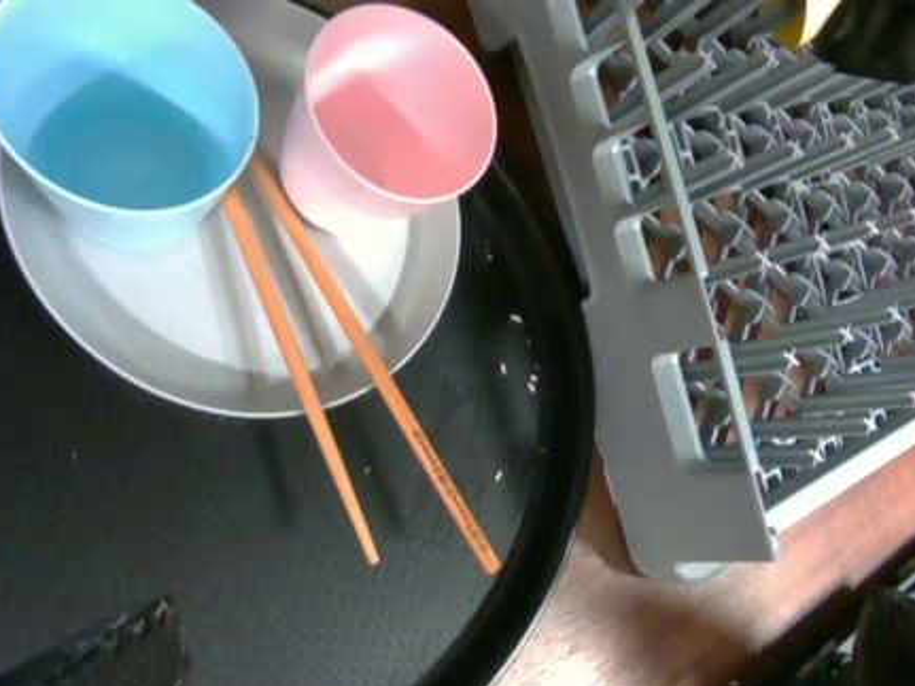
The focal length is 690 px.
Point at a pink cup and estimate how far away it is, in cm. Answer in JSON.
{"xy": [389, 136], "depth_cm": 31.8}
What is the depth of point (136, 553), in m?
0.277
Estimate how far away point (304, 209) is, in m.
0.302
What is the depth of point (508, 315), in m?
0.376
